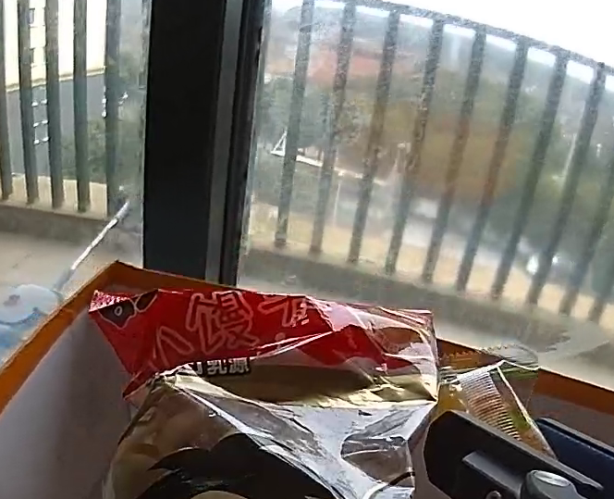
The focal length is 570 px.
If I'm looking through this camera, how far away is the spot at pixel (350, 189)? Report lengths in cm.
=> It's 56.6 cm away.
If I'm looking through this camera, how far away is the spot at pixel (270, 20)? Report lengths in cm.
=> It's 50.7 cm away.
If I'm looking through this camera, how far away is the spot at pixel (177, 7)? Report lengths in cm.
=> It's 44.2 cm away.
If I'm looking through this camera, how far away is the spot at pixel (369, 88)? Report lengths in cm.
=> It's 52.1 cm away.
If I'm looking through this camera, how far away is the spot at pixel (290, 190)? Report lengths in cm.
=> It's 57.7 cm away.
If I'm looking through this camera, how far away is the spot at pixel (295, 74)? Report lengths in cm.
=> It's 52.7 cm away.
